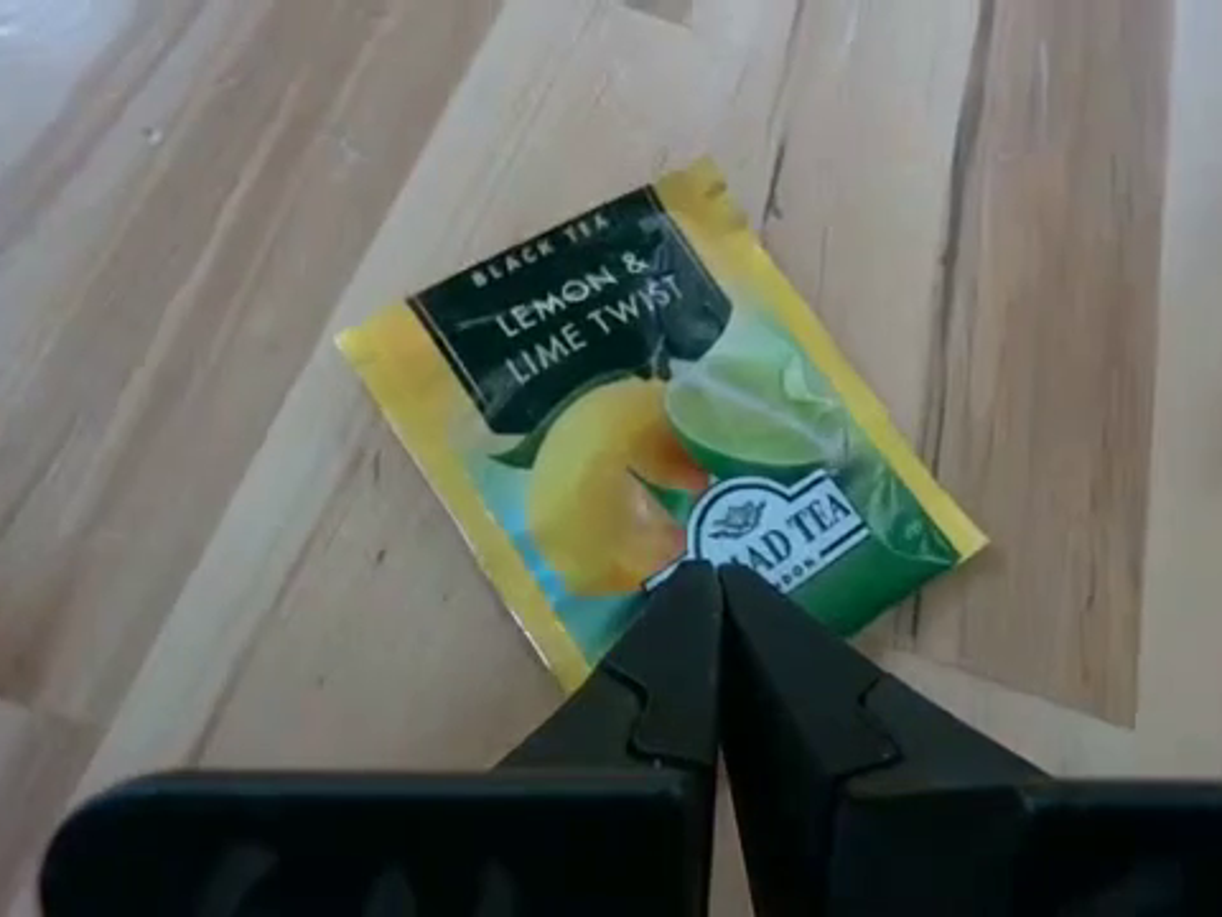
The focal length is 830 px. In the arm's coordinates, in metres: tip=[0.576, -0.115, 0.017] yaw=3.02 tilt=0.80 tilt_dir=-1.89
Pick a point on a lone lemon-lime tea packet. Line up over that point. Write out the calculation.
Lone lemon-lime tea packet: at (660, 419)
Where the gripper would land: (728, 609)
Offset right in the picture ≈ -0.010 m
Offset up in the picture ≈ 0.024 m
Picture right, in the arm's axes = (cos(yaw), sin(yaw)) = (cos(3.02), sin(3.02)) = (-0.993, 0.121)
Picture up, in the arm's axes = (-sin(yaw), cos(yaw)) = (-0.121, -0.993)
Move = offset right × picture right + offset up × picture up = -0.010 × (-0.993, 0.121) + 0.024 × (-0.121, -0.993) = (0.007, -0.025) m
Target = tip + move = (0.576, -0.115) + (0.007, -0.025) = (0.583, -0.140) m
Distance to move = √(0.007² + (-0.025)²) = 0.026 m
Lined up already (within 0.02 m)? 0.026 ≥ 0.02, so no
